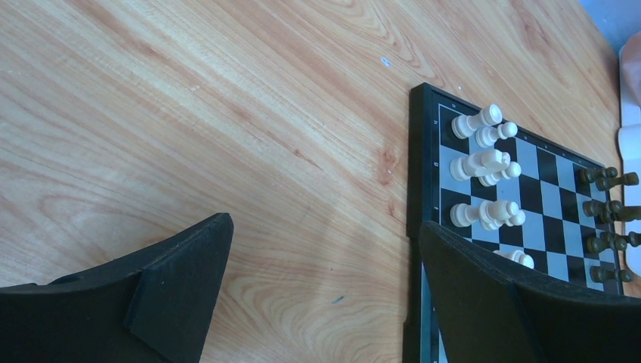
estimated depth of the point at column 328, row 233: 0.193 m
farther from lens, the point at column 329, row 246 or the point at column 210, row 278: the point at column 329, row 246
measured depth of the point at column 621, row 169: 0.424 m
